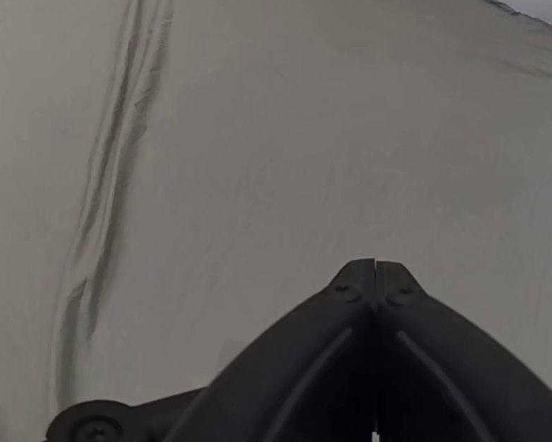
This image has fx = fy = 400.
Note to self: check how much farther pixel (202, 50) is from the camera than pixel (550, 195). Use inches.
4.0 inches
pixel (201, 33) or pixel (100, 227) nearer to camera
Pixel (100, 227)
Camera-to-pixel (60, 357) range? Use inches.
12.4 inches
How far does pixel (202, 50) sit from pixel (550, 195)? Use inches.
22.7 inches
